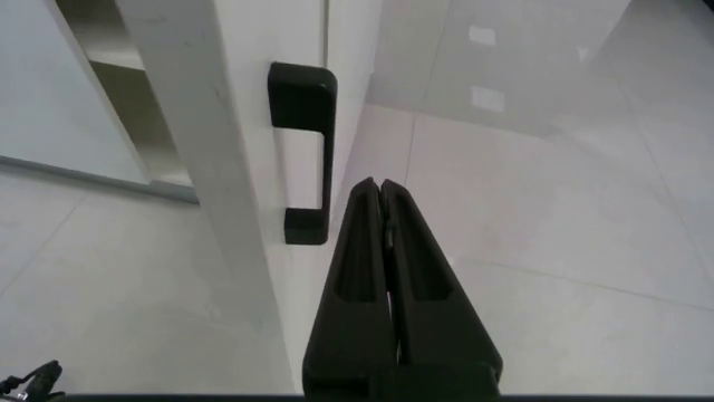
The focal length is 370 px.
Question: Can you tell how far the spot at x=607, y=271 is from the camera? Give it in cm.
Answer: approximately 82.6 centimetres

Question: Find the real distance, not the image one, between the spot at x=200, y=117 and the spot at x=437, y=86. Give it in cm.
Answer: approximately 107.8 centimetres

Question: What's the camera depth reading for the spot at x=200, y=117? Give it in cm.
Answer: approximately 9.0 centimetres

